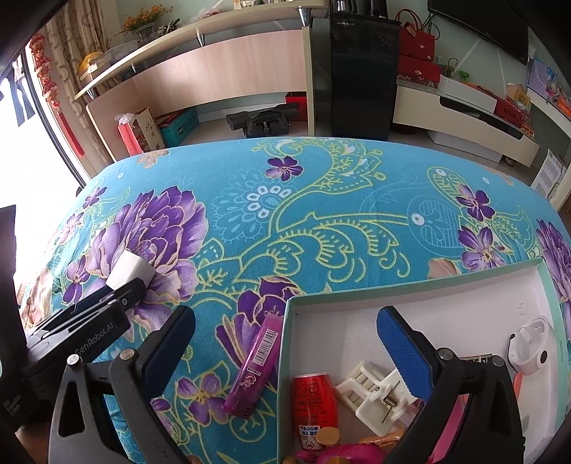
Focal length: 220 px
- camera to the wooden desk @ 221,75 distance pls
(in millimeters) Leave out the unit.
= 971
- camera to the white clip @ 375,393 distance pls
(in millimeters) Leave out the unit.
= 85
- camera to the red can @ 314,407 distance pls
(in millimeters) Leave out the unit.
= 100
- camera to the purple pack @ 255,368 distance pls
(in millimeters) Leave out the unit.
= 129
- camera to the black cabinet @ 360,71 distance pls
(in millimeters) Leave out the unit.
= 752
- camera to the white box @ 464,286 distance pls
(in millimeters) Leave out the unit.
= 135
